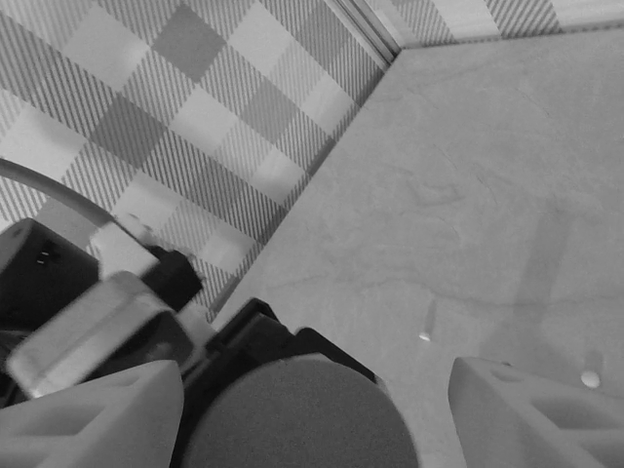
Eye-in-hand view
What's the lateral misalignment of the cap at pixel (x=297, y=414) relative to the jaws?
left 4 millimetres
